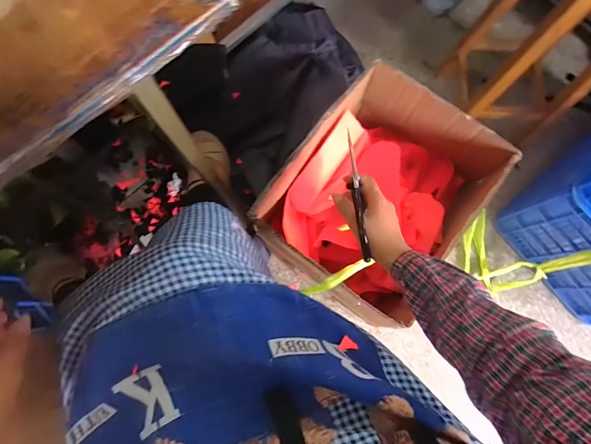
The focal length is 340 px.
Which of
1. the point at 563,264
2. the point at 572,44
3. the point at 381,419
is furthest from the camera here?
the point at 572,44

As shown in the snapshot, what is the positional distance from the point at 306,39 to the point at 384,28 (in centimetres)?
30.2

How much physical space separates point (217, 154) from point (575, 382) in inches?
29.10

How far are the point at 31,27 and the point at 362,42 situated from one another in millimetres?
1161

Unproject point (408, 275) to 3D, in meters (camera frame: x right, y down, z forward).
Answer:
(0.139, 0.066, 0.422)

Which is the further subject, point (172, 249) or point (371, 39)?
point (371, 39)

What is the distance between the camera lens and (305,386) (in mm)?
356

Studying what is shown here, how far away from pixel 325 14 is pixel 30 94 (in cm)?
103.1

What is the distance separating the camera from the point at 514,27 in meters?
1.064

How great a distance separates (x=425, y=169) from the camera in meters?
0.778

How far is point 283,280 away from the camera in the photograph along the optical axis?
3.254ft

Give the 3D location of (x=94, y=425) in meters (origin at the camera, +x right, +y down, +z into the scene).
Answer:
(-0.204, 0.207, 0.349)

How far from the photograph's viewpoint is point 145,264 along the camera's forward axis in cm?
37.0

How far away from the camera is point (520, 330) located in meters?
0.344

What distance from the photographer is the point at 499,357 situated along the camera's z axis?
342 millimetres

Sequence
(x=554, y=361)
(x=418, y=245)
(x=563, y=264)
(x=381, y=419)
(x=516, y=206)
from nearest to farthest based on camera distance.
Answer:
(x=554, y=361)
(x=381, y=419)
(x=418, y=245)
(x=563, y=264)
(x=516, y=206)

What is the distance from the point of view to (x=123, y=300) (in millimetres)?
355

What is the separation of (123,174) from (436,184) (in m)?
0.858

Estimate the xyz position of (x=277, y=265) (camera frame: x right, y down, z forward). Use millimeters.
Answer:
(-53, 126, 988)

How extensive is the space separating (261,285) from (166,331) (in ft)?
0.348

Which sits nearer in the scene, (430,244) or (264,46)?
(430,244)

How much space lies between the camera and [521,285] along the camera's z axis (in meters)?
0.925

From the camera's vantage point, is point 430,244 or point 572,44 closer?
point 430,244
